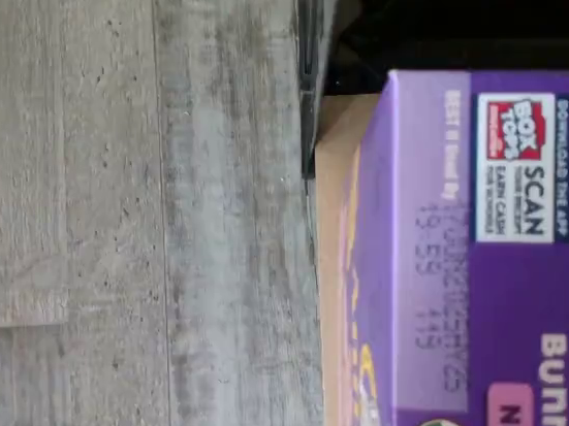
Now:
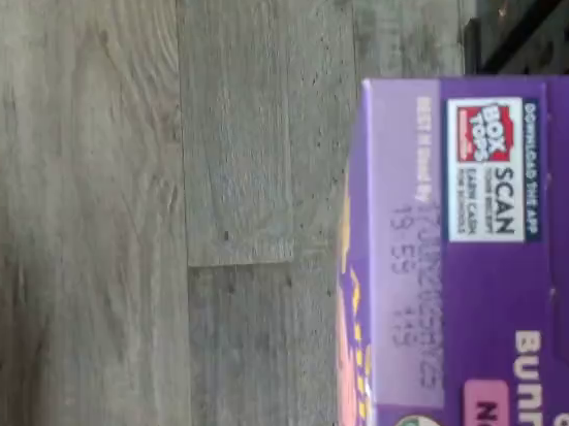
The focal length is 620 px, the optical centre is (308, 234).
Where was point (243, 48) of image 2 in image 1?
[2, 34]
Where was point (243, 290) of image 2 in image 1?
out of view
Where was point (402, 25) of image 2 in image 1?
[218, 6]
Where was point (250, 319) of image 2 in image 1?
[7, 400]
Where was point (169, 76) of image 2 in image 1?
out of view
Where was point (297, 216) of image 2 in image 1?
[74, 260]
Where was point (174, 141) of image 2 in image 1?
out of view
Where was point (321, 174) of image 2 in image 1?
[108, 205]
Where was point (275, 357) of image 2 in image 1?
out of view
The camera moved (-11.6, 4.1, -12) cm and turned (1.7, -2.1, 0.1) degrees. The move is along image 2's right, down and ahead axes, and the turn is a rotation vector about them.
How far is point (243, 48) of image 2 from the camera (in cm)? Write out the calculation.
In image 1: (2, 34)
Lens distortion: small
With the camera's turn undone = (2, 34) rotated by (-1.7, 2.1, -0.1) degrees = (32, 58)
Shift in x = 32 - 243 = -211 px
Pixels from centre = 32 - 308 = -276 px
Depth = (focal length · move right - pixels from centre · move ahead) / shift = (620 · (-11.6) - (-276) · (-12)) / (-211) = (-7192 - 3312) / (-211) = -10504 / (-211) = 49.8 cm
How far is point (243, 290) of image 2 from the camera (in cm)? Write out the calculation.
In image 1: out of view, so can't triangulate
Estimated depth ≈ 49.0 cm
